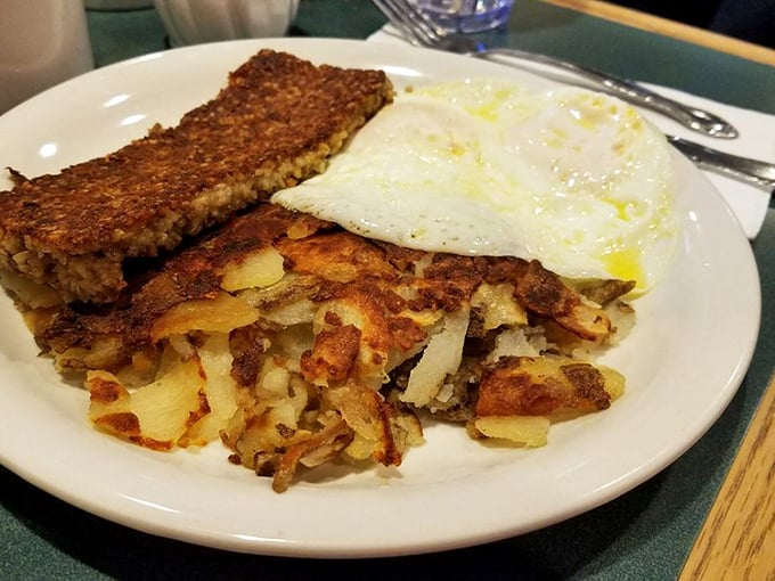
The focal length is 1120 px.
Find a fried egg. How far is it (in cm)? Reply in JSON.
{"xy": [508, 178], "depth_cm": 39.1}
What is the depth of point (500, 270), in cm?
34.3
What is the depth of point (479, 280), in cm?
33.8
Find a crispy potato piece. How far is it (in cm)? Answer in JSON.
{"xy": [546, 387], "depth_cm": 31.5}
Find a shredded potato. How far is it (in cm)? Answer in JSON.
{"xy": [339, 346], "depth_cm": 30.9}
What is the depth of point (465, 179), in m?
0.386
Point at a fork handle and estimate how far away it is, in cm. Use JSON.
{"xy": [629, 93], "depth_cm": 47.2}
